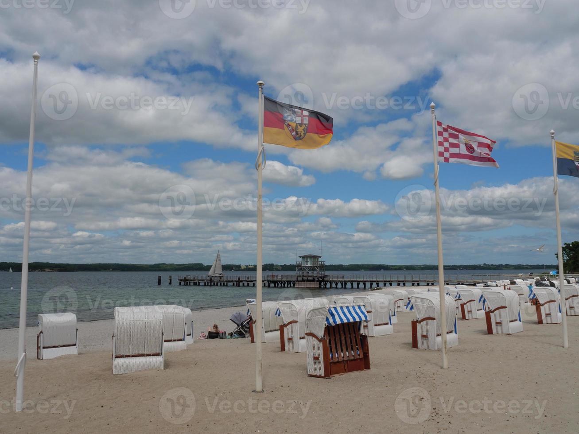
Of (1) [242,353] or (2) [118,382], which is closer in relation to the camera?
(2) [118,382]

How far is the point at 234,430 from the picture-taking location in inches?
236

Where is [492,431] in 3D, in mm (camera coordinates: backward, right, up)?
(-5824, 2798, -2954)

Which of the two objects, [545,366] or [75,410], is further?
[545,366]

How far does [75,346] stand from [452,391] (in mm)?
10574

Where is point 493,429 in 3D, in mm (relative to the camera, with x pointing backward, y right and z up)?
(-5891, 2836, -2963)

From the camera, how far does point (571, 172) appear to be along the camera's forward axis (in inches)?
456

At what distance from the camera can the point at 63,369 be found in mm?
9758

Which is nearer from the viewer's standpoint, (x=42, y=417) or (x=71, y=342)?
(x=42, y=417)

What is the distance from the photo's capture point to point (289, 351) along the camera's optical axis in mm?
12203

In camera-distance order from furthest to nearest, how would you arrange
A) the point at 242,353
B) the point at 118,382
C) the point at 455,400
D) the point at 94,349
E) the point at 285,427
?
the point at 94,349
the point at 242,353
the point at 118,382
the point at 455,400
the point at 285,427

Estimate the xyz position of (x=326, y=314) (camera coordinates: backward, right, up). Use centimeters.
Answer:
(-899, 78, -208)

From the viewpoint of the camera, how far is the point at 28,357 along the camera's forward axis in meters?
13.8

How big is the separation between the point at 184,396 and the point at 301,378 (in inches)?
97.9

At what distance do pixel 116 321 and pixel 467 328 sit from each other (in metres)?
12.7

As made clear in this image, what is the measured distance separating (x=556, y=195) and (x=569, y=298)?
10.8 metres

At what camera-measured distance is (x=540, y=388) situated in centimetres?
775

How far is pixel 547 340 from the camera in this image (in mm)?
12820

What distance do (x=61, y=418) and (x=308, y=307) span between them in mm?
7591

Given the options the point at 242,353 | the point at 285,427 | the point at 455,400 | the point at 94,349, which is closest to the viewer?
the point at 285,427

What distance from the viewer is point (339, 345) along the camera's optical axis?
9.25 meters

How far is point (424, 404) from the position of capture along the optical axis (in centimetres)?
698

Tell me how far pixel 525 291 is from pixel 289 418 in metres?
22.8
